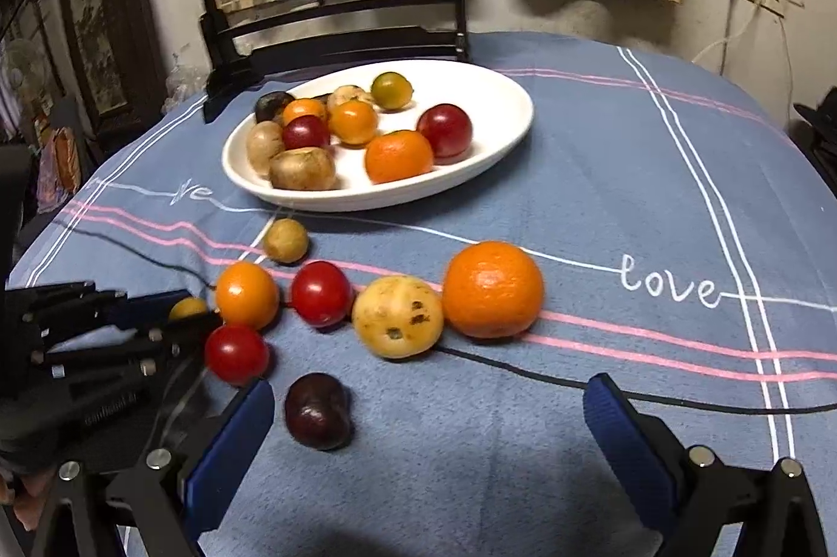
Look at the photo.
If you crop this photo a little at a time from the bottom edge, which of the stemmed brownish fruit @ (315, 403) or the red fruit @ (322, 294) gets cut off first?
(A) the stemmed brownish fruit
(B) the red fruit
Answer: A
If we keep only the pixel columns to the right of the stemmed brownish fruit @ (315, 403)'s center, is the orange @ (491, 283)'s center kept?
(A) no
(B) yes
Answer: B
